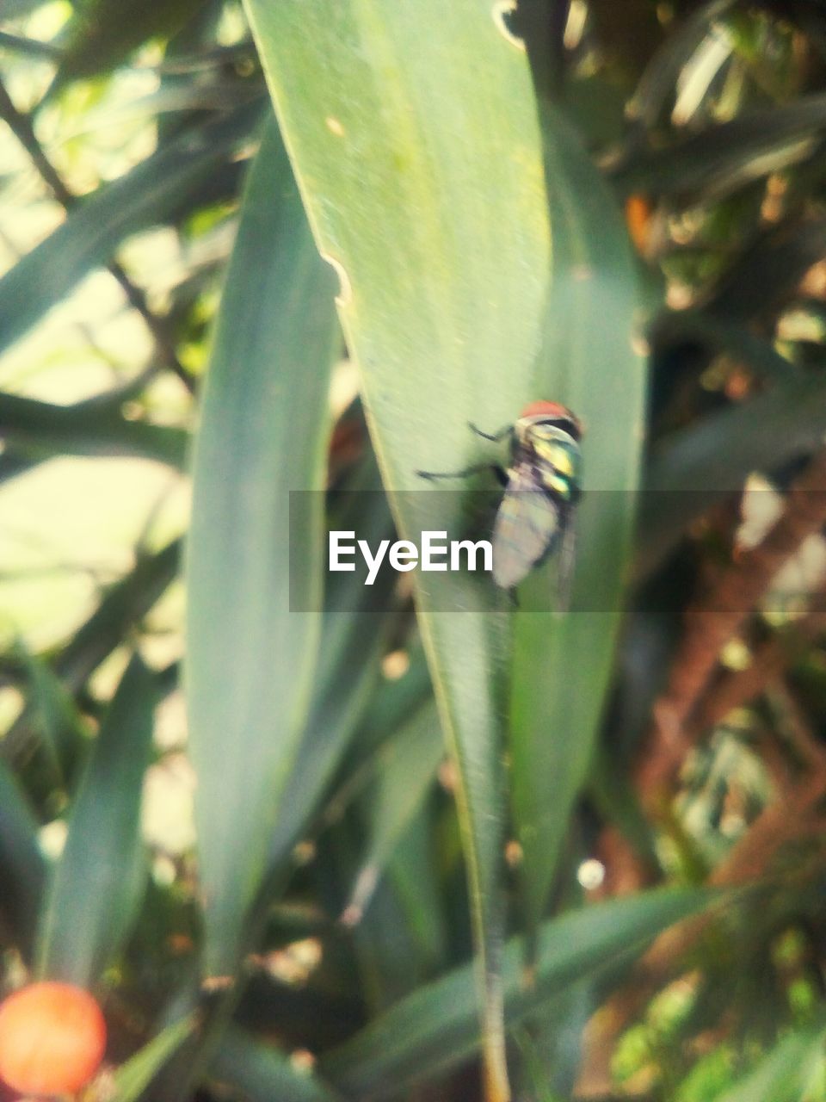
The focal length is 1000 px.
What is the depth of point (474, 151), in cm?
4.3
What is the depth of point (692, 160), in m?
0.085
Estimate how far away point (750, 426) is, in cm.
8.4
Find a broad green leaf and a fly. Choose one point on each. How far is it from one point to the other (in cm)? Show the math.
Broad green leaf: pixel (258, 546), depth ≈ 6.4 cm
Fly: pixel (535, 494), depth ≈ 5.0 cm
Difference across the image ≈ 1.6 cm
Depth difference = 6.4 - 5.0 = 1.4 cm
Straight-line distance = sqrt(difference across the image^2 + depth difference^2) = sqrt(1.6^2 + 1.4^2) = 2.1 cm
